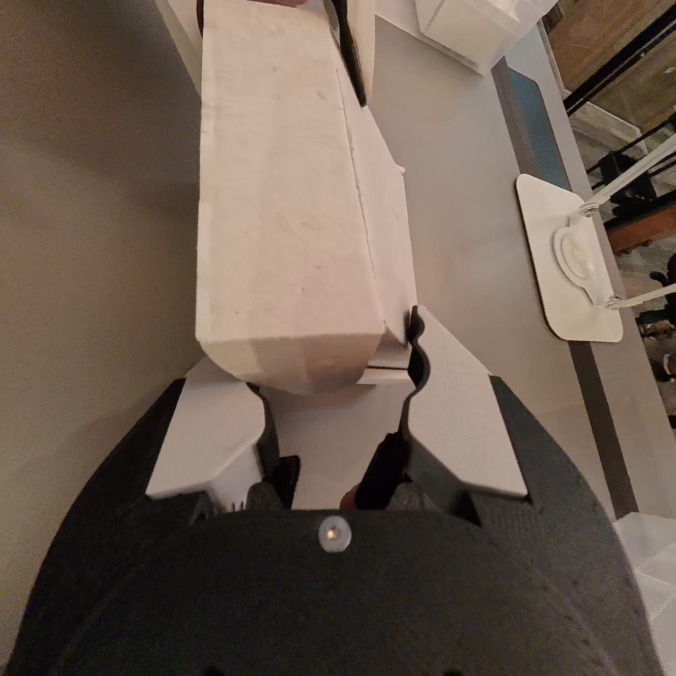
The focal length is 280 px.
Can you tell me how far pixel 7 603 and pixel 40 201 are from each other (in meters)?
0.201

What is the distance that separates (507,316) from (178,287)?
0.310 m

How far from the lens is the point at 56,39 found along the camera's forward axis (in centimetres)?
18.5

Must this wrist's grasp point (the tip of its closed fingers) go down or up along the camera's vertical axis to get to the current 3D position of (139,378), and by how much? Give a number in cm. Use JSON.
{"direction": "down", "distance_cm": 3.8}

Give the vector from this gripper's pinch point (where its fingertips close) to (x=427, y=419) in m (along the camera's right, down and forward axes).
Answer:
(0.024, 0.037, -0.077)

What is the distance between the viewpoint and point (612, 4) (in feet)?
6.896

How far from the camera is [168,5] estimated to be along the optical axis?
114 millimetres

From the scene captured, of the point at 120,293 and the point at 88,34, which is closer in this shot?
the point at 120,293

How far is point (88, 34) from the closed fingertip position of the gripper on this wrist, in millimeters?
262

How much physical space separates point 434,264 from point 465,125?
0.217 metres

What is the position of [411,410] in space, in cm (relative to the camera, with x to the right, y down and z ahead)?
(2.0, 2.0, 7.9)

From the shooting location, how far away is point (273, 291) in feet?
0.256

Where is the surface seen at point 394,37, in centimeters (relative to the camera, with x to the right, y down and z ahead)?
(6.6, -35.6, 33.6)

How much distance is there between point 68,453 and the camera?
0.473ft

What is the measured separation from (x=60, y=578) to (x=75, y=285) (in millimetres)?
168

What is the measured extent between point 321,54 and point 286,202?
75mm

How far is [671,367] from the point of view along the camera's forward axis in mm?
1967

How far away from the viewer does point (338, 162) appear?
9.4 cm

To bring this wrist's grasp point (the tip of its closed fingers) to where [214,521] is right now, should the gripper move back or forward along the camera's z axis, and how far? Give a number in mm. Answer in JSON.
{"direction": "back", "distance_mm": 102}

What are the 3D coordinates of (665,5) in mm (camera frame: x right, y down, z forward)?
(2222, -2251, 1922)

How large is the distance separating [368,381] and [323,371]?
8.8cm

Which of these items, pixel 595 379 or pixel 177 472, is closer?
pixel 177 472

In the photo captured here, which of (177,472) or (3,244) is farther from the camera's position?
(3,244)

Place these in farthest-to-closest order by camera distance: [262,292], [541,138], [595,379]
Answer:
[541,138]
[595,379]
[262,292]

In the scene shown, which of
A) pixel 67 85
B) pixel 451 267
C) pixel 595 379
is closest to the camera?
pixel 67 85

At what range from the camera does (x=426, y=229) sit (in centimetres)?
28.5

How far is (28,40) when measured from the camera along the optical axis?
17.9 cm
